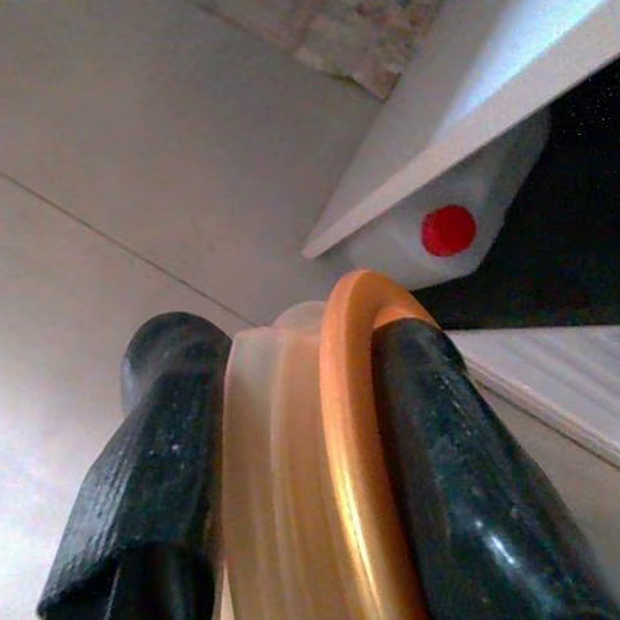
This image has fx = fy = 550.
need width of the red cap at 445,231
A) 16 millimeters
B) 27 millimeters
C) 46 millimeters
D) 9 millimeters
C
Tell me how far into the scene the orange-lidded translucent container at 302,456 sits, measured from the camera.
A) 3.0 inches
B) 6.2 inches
A
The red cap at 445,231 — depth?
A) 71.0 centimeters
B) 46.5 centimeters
B
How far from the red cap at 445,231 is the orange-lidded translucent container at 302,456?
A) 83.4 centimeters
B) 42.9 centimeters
B
